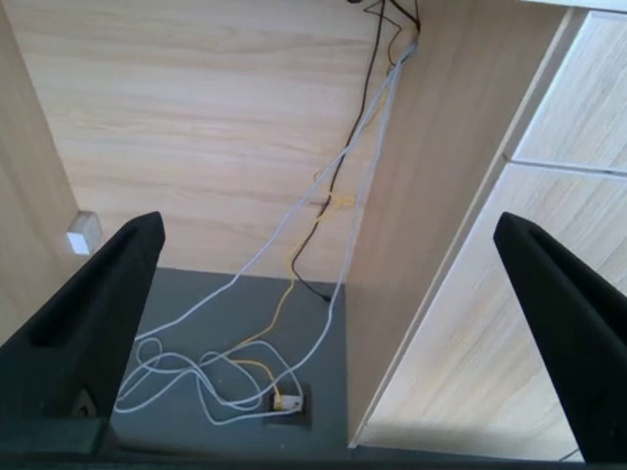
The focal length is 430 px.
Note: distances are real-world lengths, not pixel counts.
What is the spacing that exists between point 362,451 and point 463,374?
1.203 feet

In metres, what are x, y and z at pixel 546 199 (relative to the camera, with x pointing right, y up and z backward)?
(0.232, 0.035, -0.452)

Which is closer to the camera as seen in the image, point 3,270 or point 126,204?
point 3,270

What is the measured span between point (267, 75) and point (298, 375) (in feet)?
2.299

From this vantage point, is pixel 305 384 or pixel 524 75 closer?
pixel 524 75

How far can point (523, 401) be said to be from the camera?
0.760 m

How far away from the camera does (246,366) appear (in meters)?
1.101

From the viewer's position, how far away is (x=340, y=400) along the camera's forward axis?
3.515 ft

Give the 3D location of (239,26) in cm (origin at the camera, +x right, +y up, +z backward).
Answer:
(-13.5, 37.8, -81.7)

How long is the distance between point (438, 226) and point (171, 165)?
26.85 inches

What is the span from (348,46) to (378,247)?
384 mm

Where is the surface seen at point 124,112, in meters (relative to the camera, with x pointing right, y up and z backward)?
(-0.402, 0.258, -0.942)

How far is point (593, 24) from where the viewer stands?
0.336 metres

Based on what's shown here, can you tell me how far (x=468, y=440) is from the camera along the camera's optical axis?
880 mm

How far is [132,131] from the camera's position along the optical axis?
3.191 feet

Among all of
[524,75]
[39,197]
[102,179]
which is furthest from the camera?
[102,179]

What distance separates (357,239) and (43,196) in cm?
73.6

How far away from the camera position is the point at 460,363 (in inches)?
26.89

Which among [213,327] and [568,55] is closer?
[568,55]

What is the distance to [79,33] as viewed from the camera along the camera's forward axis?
83.2 cm

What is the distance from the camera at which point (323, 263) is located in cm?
123.5

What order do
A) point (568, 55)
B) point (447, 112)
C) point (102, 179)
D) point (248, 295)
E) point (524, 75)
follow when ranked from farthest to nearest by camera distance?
point (248, 295) → point (102, 179) → point (447, 112) → point (524, 75) → point (568, 55)

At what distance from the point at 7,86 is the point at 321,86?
1.957 ft
